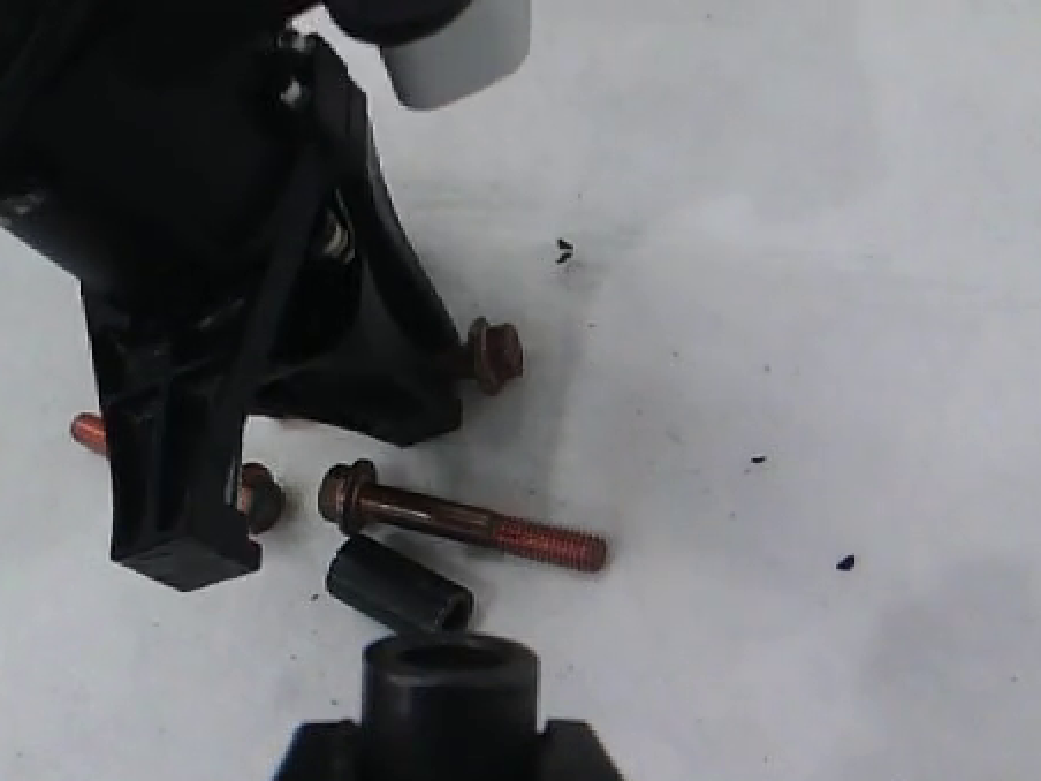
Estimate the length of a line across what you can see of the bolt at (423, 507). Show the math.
Real span ≈ 7.2 cm
Edge pixels: (322, 491), (601, 537)
Span in pixels = √((601 - 322)² + (537 - 491)²) = 283 px
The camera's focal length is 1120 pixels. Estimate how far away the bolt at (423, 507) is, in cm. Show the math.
Depth = focal length · real span / span in pixels = 1120 · 7.2 / 283 = 28.5 cm
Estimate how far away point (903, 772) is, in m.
0.24
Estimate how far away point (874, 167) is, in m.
0.29
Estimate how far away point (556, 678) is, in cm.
27.2
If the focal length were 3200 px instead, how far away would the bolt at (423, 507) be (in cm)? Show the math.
Depth = focal length · real span / span in pixels = 3200 · 7.2 / 283 = 81.4 cm
